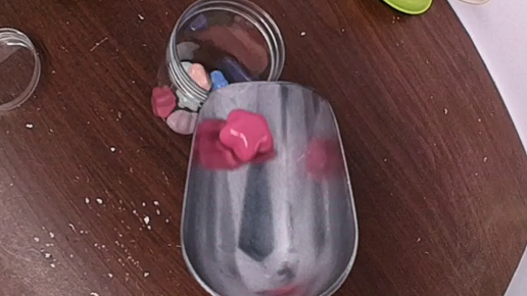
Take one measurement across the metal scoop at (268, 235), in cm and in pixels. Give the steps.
Real size ≈ 5.7 cm
Edges: (182, 235), (356, 235)
Size in pixels = 356 - 182 = 174 px
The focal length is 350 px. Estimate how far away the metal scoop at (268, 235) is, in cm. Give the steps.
Distance = focal length · real size / size in pixels = 350 · 5.7 / 174 = 11.5 cm
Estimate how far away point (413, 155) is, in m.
0.380
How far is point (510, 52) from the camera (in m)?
0.454
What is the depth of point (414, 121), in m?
0.388
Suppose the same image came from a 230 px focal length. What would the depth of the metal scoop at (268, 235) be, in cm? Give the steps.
Distance = focal length · real size / size in pixels = 230 · 5.7 / 174 = 7.5 cm
